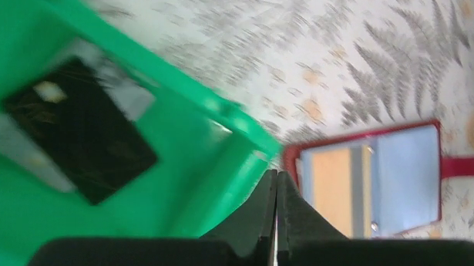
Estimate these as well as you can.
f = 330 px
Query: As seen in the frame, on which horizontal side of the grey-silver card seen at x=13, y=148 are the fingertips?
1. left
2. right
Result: 2.
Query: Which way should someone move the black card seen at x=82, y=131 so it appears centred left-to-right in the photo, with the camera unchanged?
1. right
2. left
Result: 1.
